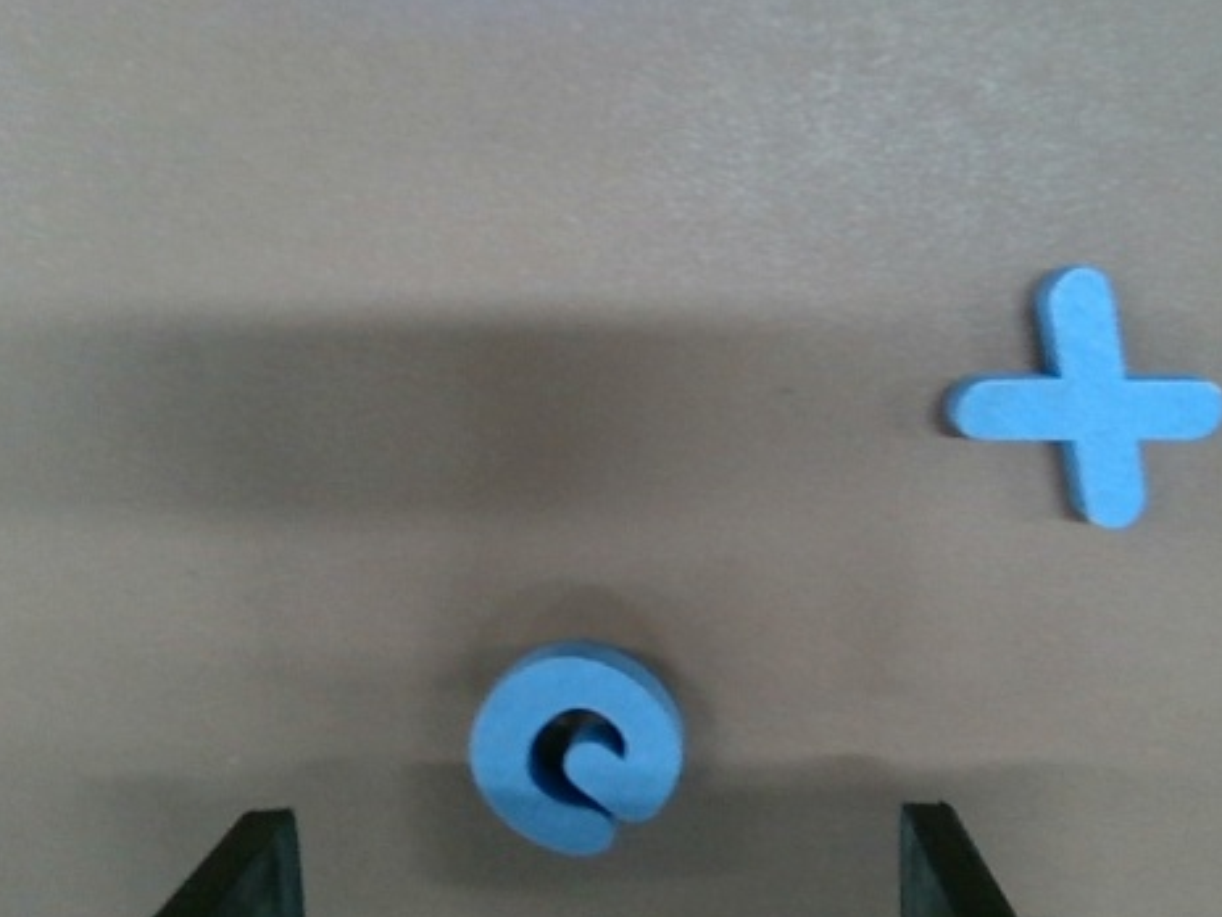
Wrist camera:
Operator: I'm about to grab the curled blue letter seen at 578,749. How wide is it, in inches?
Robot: about 1.2in
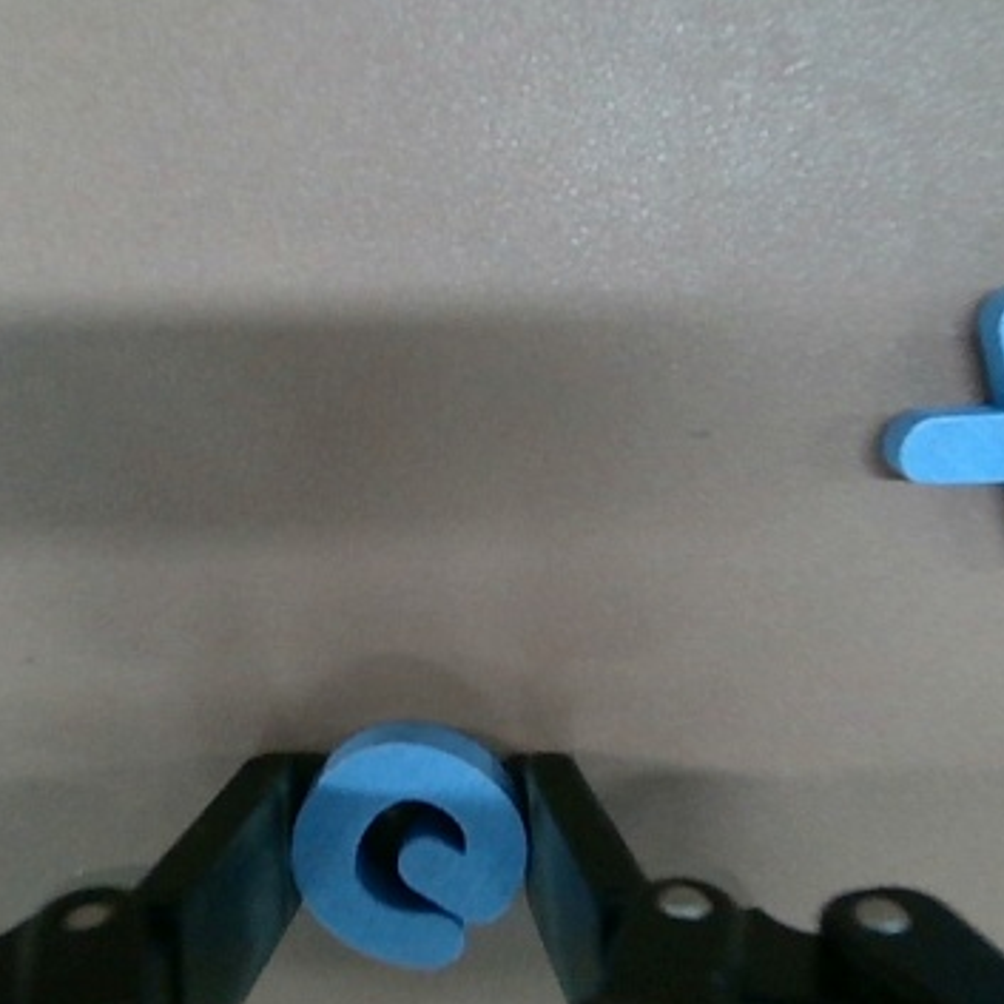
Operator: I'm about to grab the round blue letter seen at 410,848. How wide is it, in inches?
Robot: about 1.2in
